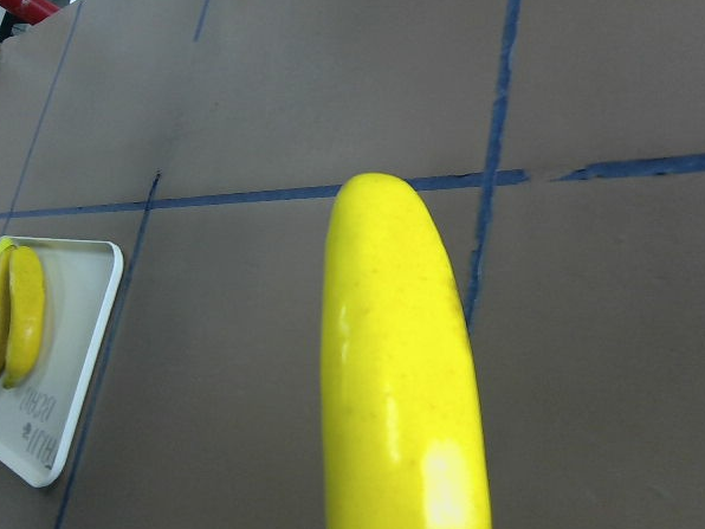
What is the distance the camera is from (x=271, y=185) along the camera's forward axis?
488 mm

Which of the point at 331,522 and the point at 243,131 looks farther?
the point at 243,131

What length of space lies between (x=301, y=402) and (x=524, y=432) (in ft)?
0.54

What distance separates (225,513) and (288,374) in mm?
114

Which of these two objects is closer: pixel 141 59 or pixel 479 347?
pixel 479 347

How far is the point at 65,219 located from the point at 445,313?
724 millimetres

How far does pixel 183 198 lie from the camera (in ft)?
1.87

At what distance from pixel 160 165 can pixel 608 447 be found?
0.53 meters

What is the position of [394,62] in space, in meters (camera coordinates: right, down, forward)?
(0.034, -0.162, 0.440)

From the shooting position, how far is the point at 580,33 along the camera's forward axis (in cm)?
34.8

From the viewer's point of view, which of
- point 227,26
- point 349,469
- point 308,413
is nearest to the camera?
point 349,469

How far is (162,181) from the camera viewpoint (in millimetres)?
604

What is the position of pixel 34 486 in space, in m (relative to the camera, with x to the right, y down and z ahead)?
(-0.329, 0.230, 0.557)

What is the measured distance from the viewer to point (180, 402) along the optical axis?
477 mm

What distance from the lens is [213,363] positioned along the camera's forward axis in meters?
0.47

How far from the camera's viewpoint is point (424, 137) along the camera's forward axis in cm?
39.9

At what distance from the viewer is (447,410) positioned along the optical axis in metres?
0.12

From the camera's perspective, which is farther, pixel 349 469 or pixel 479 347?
pixel 479 347

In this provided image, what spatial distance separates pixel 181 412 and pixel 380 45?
35.5 cm

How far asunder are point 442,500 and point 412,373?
2.7 centimetres

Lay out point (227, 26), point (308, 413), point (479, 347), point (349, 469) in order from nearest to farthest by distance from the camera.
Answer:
point (349, 469) → point (479, 347) → point (308, 413) → point (227, 26)

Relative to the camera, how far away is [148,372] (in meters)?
0.52

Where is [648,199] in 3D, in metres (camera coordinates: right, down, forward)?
(0.158, -0.035, 0.295)
